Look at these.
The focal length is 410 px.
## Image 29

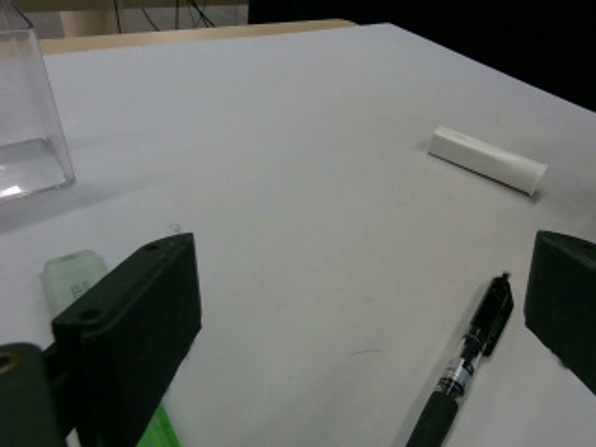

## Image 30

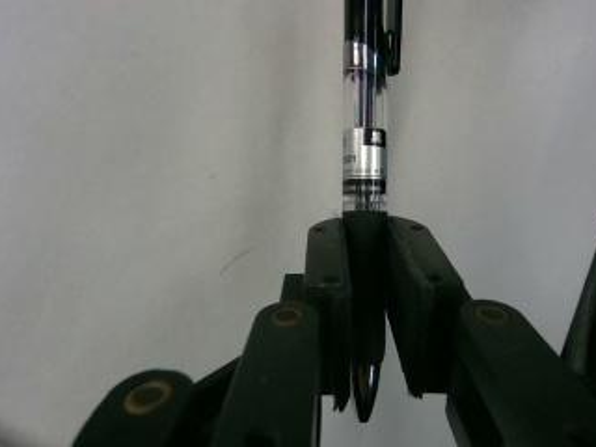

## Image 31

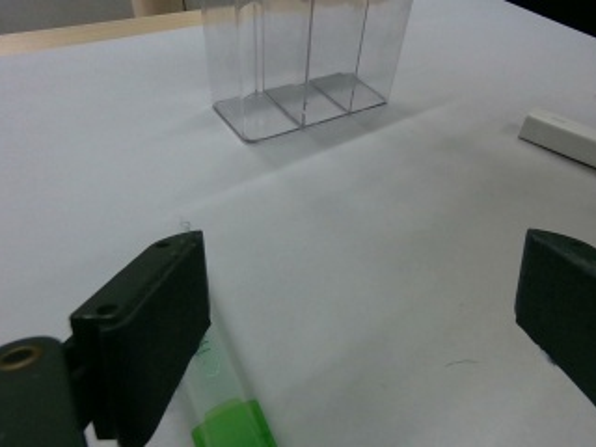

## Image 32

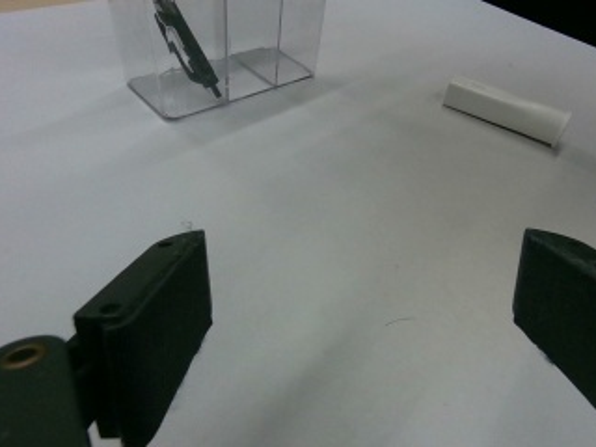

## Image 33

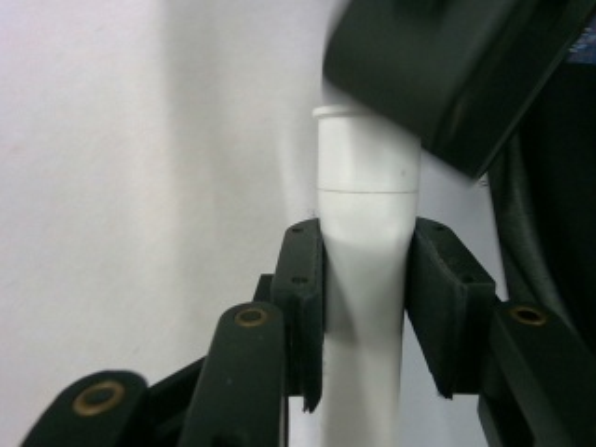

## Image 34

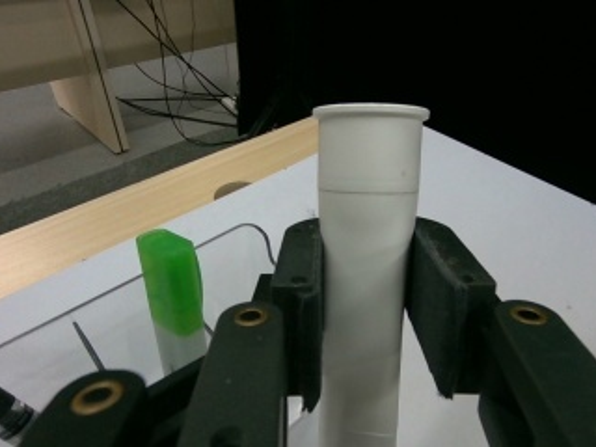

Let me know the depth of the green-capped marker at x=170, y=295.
About 165 mm
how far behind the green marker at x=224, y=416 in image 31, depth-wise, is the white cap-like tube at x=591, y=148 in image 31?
About 125 mm
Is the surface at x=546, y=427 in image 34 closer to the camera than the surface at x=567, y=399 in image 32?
Yep
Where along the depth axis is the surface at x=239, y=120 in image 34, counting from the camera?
About 1535 mm
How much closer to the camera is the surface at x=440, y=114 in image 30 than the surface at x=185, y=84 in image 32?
96 mm
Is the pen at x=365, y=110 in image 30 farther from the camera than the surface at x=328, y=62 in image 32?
Nope
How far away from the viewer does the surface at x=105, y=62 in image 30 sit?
About 150 mm
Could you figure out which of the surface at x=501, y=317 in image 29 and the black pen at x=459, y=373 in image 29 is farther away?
The surface at x=501, y=317 in image 29
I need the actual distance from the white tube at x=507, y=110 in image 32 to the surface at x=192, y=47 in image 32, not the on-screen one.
About 220 mm
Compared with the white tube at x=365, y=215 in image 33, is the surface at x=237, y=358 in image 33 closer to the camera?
Yep
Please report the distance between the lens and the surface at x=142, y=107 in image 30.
About 149 mm
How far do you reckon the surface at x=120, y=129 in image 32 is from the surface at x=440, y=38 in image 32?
About 330 mm
